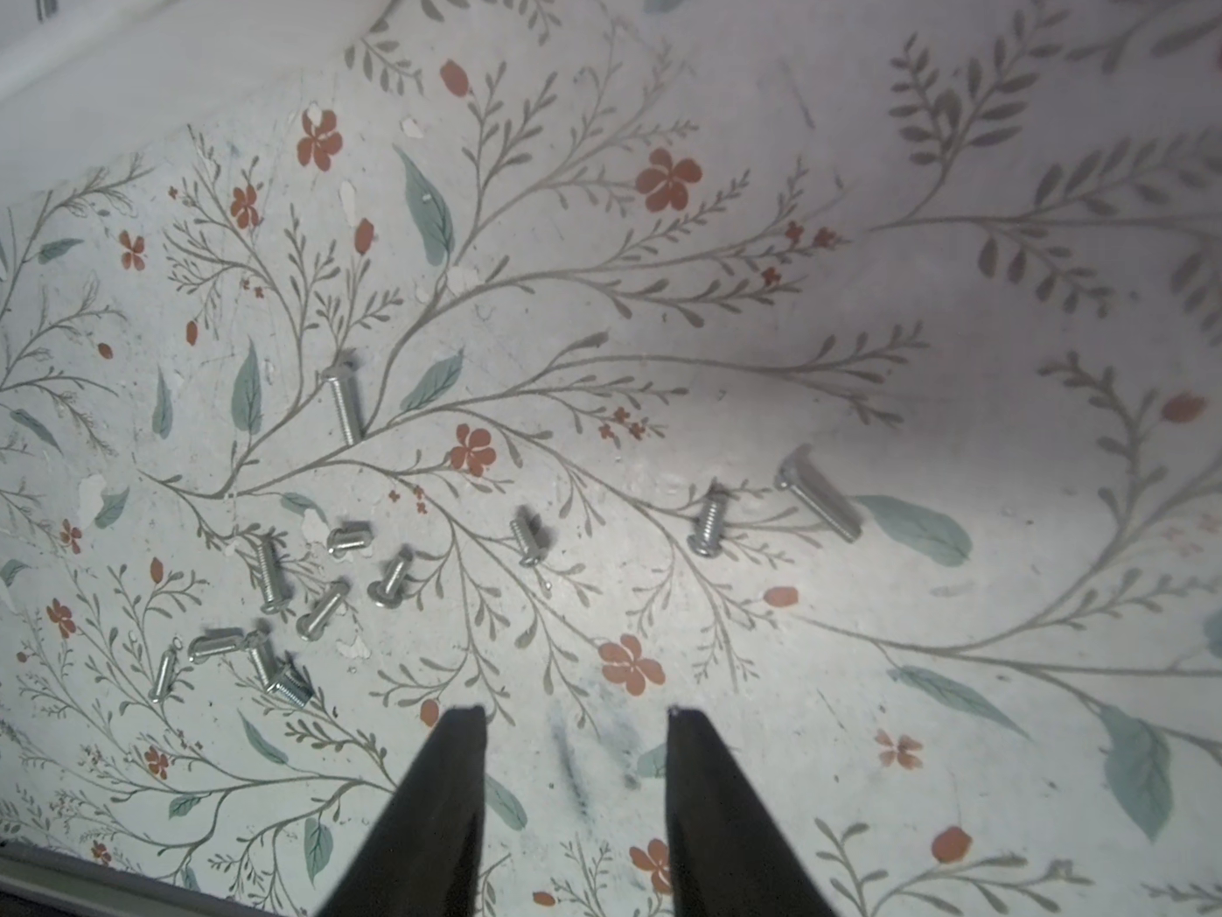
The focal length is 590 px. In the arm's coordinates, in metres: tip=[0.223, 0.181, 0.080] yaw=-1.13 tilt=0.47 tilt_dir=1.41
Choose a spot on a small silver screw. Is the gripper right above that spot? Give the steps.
Small silver screw: pixel (343, 387)
Spot straight below the gripper: (675, 560)
Offset right in the image ≈ -0.103 m
Offset up in the image ≈ 0.039 m
Image right, in the arm's axes = (cos(yaw), sin(yaw)) = (cos(-1.13), sin(-1.13)) = (0.427, -0.904)
Image up, in the arm's axes = (-sin(yaw), cos(yaw)) = (0.904, 0.427)
Move = offset right × image right + offset up × image up = -0.103 × (0.427, -0.904) + 0.039 × (0.904, 0.427) = (-0.009, 0.110) m
New position = tip + move = (0.223, 0.181) + (-0.009, 0.110) = (0.214, 0.291) m
Length of the move = √((-0.009)² + 0.110²) = 0.110 m
Lined up (within 0.02 m)? 0.110 ≥ 0.02, so no
